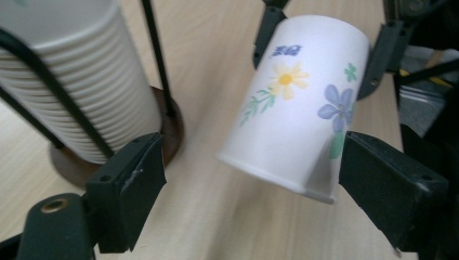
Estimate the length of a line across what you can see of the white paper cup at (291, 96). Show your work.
True span ≈ 5.1 cm
Edges: (252, 81), (351, 119)
Span in pixels = √((351 - 252)² + (119 - 81)²) = 106 px
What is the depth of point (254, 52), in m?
0.145
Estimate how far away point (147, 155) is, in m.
0.082
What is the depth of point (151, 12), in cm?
13.3
